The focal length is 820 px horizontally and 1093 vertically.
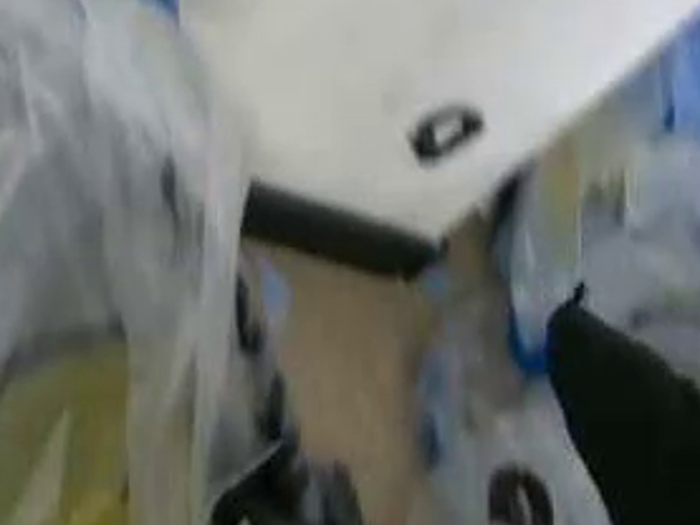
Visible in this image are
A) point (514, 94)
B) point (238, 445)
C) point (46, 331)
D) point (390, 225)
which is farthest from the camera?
point (390, 225)

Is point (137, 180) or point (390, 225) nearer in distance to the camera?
point (137, 180)

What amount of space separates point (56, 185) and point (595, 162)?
66.9 cm

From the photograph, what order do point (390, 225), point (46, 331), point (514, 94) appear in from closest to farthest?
point (46, 331)
point (514, 94)
point (390, 225)

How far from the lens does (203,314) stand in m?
0.18

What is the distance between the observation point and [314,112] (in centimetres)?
63.9

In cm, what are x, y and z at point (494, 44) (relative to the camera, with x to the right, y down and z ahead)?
(10.1, -11.9, 64.7)

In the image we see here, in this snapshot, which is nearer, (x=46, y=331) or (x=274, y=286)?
(x=46, y=331)

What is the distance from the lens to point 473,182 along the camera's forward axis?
788 mm

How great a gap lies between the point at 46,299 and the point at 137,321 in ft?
0.07

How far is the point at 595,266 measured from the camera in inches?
33.63

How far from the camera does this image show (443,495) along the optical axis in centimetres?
71.1

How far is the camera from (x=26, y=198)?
0.587ft

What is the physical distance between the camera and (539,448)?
2.352 ft

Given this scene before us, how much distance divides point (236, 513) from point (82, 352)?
0.05m

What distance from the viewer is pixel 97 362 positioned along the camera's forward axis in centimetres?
18.8

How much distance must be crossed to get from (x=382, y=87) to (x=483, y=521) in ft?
0.89

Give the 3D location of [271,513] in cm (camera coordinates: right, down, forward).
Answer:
(-2.0, 4.7, 20.3)

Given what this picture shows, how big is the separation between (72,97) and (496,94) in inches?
21.49

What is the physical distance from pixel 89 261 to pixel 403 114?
510 mm

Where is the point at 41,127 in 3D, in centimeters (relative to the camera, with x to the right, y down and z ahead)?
(-7.1, -2.4, 18.1)

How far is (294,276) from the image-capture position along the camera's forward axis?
750 mm

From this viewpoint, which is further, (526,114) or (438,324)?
(438,324)
